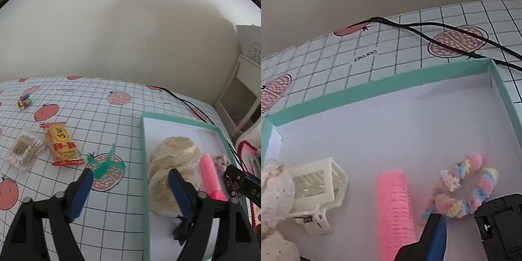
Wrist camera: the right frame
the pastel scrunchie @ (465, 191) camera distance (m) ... 0.159
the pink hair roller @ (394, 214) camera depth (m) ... 0.167
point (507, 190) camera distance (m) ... 0.175
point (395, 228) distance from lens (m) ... 0.160
